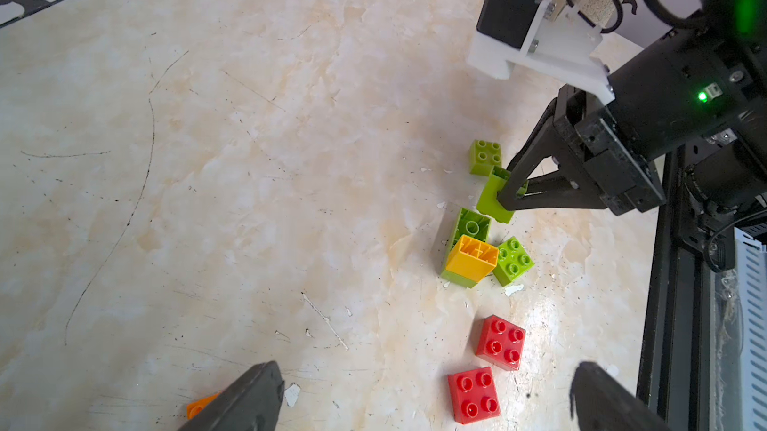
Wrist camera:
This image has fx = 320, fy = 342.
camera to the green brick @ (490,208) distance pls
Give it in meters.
0.272 m, roughly.
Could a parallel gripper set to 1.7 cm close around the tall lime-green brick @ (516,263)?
No
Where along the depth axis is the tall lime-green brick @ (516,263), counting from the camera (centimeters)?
Approximately 29.6 cm.
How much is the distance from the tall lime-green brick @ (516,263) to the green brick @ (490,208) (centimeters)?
approx 6.2 cm
